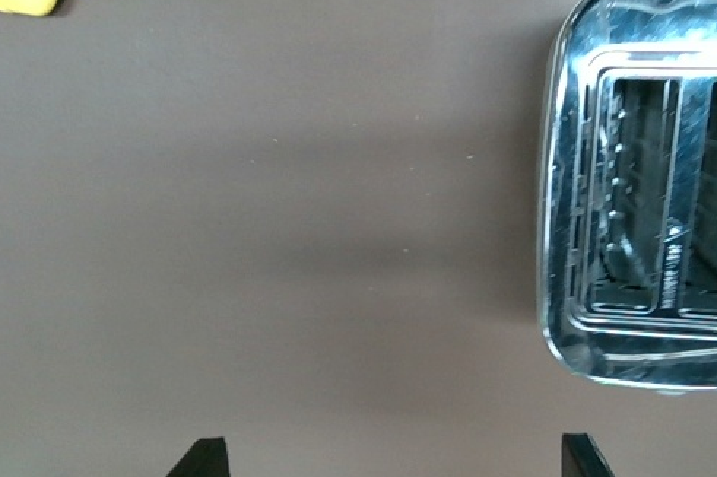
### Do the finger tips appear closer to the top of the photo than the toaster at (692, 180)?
no

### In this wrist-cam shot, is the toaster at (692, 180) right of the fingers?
yes

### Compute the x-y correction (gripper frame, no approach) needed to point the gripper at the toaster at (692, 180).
right by 16.0 centimetres, up by 7.5 centimetres

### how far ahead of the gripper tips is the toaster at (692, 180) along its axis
16.3 centimetres

